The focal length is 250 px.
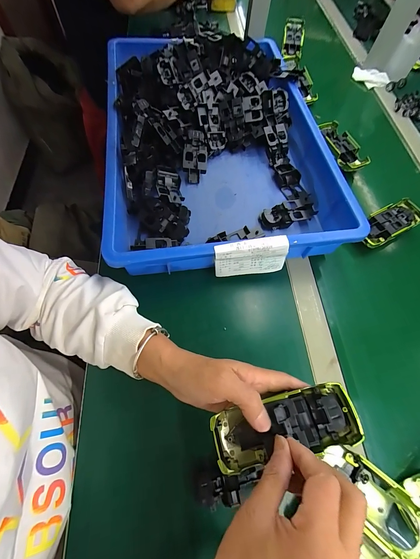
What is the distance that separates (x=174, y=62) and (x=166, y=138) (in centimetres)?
17.0

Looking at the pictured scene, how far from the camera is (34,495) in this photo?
0.24m

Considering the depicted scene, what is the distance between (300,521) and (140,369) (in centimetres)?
18.5

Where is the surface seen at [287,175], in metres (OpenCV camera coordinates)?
(0.148, -0.197, 0.466)

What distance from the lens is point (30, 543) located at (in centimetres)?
22.2

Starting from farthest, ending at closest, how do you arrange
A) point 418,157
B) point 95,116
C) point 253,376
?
1. point 95,116
2. point 418,157
3. point 253,376

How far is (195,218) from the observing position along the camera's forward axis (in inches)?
16.71

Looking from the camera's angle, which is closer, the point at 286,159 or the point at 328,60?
the point at 286,159

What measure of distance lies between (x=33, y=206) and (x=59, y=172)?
23.6 centimetres

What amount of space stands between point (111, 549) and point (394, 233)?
57.8cm

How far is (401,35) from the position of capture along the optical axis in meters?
0.61

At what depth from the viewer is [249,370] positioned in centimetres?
24.2

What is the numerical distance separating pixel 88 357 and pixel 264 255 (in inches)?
10.18

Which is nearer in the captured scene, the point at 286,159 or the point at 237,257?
the point at 237,257

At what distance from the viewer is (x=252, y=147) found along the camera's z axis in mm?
491

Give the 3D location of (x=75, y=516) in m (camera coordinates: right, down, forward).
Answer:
(-0.154, 0.271, 0.281)

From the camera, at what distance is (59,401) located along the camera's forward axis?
1.021 feet

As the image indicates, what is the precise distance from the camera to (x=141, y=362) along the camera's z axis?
0.27 m

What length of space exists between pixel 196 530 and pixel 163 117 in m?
0.61

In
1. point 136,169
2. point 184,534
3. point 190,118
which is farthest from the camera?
point 190,118

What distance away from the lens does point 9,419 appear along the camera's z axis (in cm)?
20.3

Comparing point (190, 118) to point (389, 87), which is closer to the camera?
point (190, 118)

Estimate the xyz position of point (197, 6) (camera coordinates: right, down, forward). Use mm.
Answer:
(-39, -878, 790)
